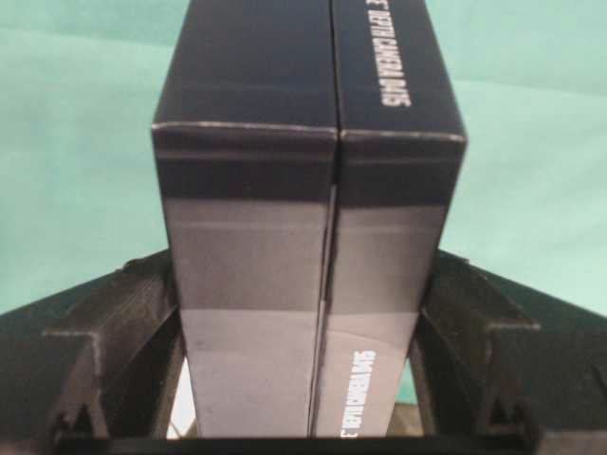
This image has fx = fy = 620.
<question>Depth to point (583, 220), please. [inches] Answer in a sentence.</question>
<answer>Looking through the camera, point (583, 220) is about 15.1 inches away.</answer>
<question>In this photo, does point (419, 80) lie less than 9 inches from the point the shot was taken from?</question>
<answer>yep</answer>
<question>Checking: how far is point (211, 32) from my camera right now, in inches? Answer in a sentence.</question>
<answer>Point (211, 32) lies at roughly 4.5 inches from the camera.</answer>
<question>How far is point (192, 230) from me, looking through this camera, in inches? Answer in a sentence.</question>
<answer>The depth at point (192, 230) is 4.3 inches.</answer>
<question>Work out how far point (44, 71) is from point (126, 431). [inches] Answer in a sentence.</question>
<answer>The straight-line distance between point (44, 71) and point (126, 431) is 11.8 inches.</answer>
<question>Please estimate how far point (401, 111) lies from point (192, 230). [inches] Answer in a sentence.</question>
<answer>The actual distance between point (401, 111) and point (192, 230) is close to 1.6 inches.</answer>
